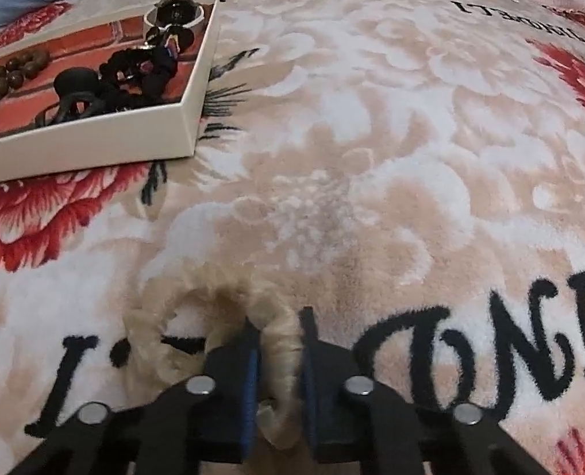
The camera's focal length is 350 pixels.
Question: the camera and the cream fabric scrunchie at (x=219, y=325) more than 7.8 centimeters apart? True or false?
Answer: True.

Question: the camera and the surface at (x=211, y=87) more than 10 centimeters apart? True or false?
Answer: True.

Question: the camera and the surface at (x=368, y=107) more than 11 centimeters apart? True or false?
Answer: True.

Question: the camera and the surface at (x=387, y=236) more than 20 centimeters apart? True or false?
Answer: False.

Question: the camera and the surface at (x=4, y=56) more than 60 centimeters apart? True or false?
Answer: False.

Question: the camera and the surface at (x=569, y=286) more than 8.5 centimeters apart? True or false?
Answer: True.

